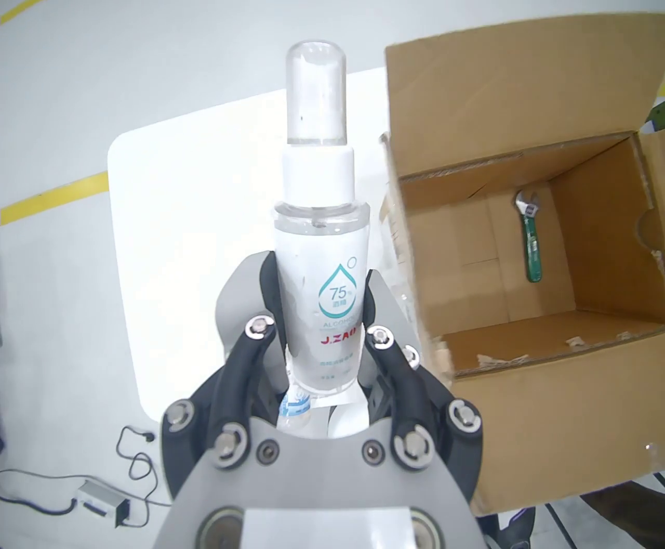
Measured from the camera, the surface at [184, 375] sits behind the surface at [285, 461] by sixteen inches.
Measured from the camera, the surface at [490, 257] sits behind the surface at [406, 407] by thirteen inches.
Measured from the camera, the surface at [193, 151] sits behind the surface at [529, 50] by eleven inches.
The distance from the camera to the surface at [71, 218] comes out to forty-six inches.
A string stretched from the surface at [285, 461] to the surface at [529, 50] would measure fourteen inches.
